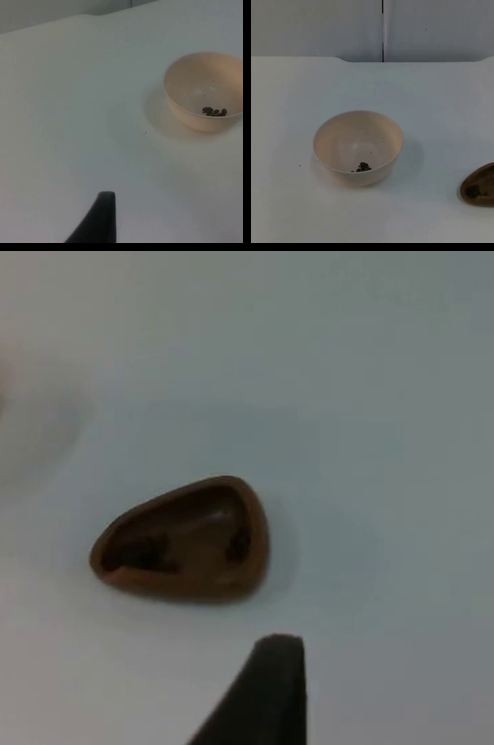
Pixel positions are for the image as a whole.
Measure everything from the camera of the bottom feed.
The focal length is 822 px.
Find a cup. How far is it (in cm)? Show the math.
Position in the image: (186, 539)
Opposite edges: (97, 576), (269, 525)
Size in pixels = sqrt((269 - 97)**2 + (576 - 525)**2) = 179 px
True size ~ 9.4 cm
Depth = focal length * true size / size in pixels = 822 * 9.4 / 179 = 43.2 cm
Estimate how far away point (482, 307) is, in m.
0.60
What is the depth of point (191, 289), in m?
0.62
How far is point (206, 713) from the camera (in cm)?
40.5
